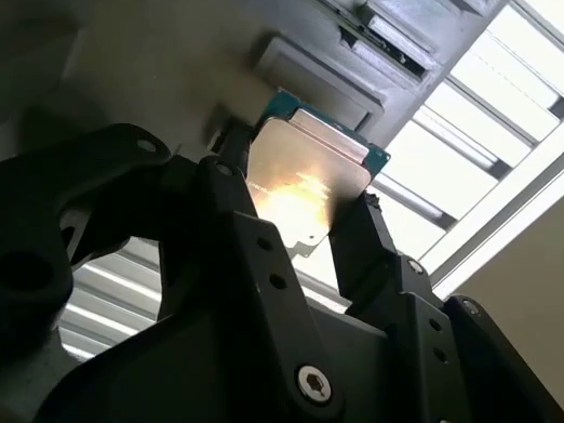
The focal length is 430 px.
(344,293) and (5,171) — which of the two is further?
(344,293)

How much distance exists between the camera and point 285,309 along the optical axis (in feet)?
0.241

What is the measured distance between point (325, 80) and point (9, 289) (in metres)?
0.150

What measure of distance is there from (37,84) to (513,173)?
22.8cm

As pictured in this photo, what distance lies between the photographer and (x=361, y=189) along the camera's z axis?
0.146 metres

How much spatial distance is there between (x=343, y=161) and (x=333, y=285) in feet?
0.466

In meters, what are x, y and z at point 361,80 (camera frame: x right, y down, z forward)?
(0.035, -0.058, 0.187)

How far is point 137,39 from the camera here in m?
0.179

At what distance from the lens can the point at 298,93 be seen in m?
0.185

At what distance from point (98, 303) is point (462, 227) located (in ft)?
0.747

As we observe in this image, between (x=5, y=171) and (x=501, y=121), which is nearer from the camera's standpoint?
(x=5, y=171)

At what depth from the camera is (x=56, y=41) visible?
0.535 feet

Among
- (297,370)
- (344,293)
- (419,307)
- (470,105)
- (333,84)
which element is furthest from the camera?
(470,105)

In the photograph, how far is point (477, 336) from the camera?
10.3 cm

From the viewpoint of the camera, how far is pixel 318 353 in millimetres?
69

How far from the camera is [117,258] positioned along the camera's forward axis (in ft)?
0.837

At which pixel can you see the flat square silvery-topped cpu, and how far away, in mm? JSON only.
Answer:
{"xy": [300, 186], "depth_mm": 143}

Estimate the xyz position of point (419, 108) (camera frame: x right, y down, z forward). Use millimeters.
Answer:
(67, -50, 204)
